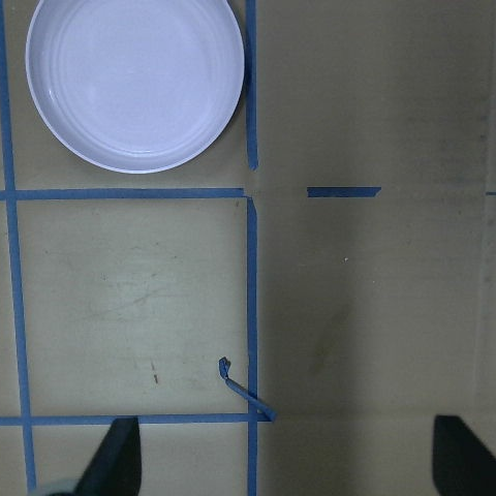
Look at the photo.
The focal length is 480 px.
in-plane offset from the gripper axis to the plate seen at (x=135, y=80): Left 12.4 centimeters and up 18.8 centimeters.
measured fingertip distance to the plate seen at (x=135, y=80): 39.2 centimeters.
